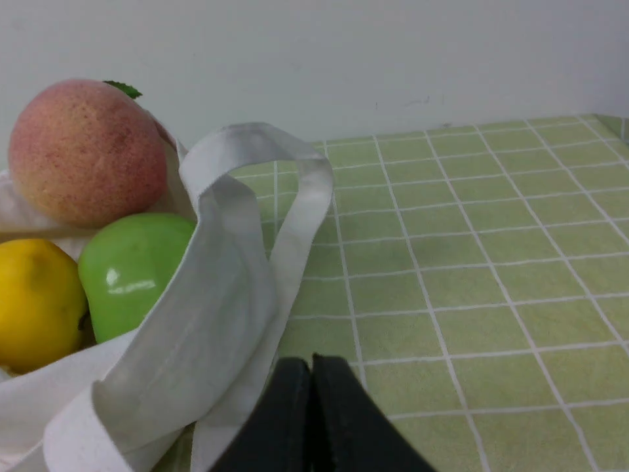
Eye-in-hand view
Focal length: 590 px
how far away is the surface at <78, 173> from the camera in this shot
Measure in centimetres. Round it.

From the viewpoint of this photo, the surface at <78, 173> is 29cm away.

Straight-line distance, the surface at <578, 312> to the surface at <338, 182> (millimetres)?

The direct distance between the surface at <578, 312> and the surface at <338, 182> works out to 229mm.

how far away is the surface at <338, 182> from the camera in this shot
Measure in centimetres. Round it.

The surface at <338, 182> has a depth from the camera of 52cm.

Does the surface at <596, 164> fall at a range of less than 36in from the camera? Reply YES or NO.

YES

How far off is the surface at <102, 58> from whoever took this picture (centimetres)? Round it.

In camera coordinates, the surface at <102, 58> has a depth of 53cm.

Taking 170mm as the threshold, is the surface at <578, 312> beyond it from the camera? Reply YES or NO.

YES

